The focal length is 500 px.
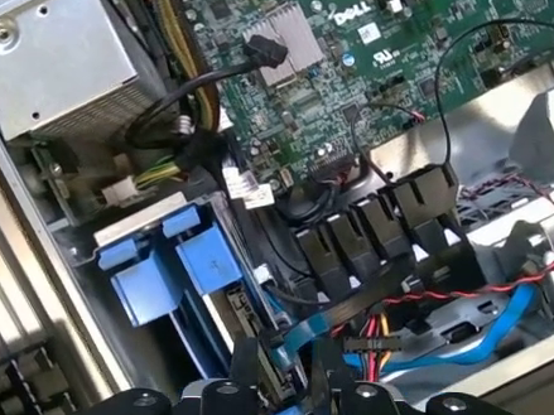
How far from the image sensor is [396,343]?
0.197m

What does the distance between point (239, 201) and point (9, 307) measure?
21.6cm

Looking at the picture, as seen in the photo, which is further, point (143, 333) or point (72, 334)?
point (72, 334)

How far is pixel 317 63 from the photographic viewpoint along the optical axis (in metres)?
0.358

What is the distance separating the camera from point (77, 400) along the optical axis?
1.186ft

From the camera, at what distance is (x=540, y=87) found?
389 mm

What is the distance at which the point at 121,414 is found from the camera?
0.095 m

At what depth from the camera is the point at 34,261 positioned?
370 millimetres

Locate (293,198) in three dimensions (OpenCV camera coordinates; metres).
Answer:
(0.012, -0.006, 0.365)

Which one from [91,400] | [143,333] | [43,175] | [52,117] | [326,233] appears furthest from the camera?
[91,400]

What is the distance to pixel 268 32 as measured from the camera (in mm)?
345

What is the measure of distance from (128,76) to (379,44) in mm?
217

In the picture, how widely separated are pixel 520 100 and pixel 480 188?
0.261ft

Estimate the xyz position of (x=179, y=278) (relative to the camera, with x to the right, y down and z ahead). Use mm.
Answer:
(-50, 36, 251)

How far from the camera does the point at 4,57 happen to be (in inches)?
7.82

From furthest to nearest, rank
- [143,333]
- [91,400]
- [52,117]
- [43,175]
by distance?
[91,400]
[143,333]
[43,175]
[52,117]

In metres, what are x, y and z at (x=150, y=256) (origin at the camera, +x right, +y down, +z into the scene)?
(-0.058, 0.022, 0.224)

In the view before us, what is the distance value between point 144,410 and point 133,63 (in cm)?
15.2

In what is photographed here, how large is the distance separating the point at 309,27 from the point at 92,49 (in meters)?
0.194

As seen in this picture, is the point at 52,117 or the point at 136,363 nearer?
the point at 52,117

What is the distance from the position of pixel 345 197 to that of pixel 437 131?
86 millimetres

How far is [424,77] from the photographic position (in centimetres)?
36.7

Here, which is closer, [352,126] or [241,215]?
[241,215]
